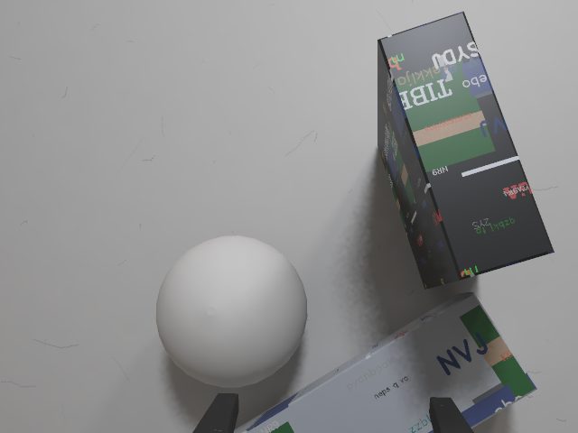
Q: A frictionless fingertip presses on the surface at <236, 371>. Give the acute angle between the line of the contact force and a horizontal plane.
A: 40 deg
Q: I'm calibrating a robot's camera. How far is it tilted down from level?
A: 77 deg
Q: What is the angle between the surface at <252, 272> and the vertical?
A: 53 deg
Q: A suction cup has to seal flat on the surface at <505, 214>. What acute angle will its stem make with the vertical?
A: 0 deg
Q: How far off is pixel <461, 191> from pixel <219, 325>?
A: 10.9 centimeters
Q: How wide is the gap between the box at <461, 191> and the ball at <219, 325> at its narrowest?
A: 5.4 centimeters
